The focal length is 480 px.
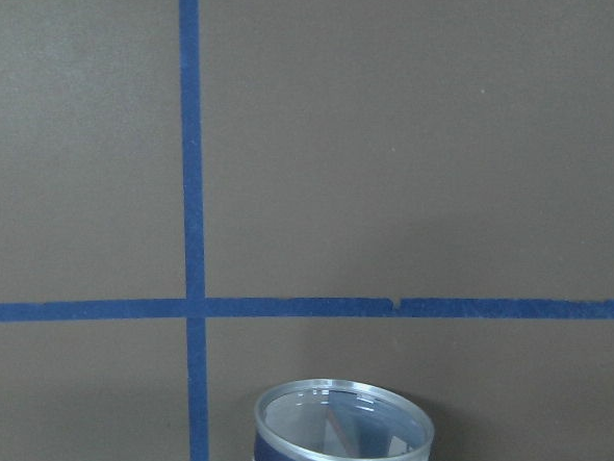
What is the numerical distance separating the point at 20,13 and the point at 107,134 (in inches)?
3.10

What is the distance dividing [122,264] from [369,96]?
154mm

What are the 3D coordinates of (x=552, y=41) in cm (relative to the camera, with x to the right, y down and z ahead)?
(12.0, -9.3, 23.4)

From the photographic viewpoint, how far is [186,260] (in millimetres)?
251

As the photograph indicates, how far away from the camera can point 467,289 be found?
241 mm

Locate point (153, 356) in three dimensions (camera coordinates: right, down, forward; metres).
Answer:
(-0.081, 0.066, 0.255)

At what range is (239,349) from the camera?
0.823ft

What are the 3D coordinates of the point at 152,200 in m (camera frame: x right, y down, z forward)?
(-0.080, -0.016, 0.251)

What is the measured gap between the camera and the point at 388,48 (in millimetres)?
239

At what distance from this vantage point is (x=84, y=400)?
0.259m

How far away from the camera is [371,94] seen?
0.240 metres

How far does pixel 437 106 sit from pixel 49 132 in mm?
200

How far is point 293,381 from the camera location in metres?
0.242

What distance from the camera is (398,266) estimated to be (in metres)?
0.243

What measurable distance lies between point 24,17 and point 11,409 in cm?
20.9

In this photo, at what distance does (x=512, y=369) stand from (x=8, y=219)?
0.272 meters

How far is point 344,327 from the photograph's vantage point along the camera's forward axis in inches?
9.69

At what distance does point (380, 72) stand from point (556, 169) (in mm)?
99
